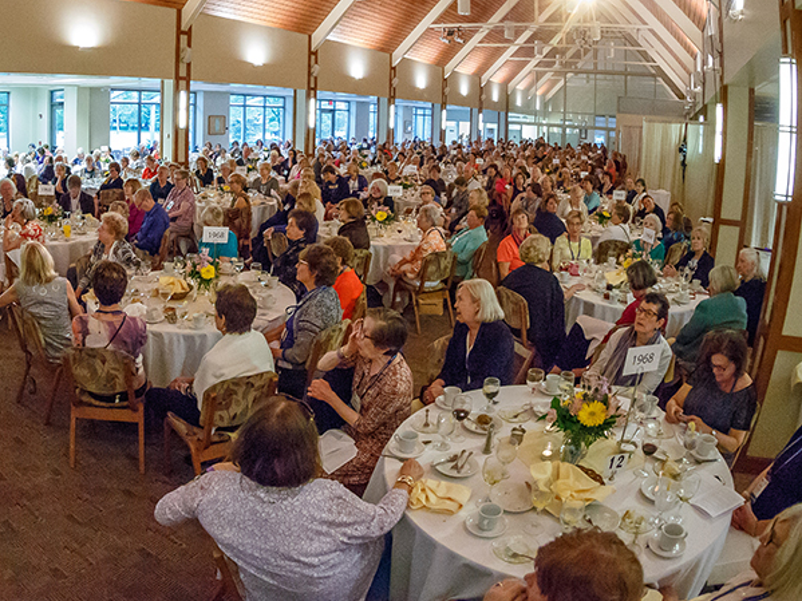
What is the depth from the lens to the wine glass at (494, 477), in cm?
292.6
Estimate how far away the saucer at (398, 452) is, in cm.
321.9
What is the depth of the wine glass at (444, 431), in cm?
339.5
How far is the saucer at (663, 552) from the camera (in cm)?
258.6
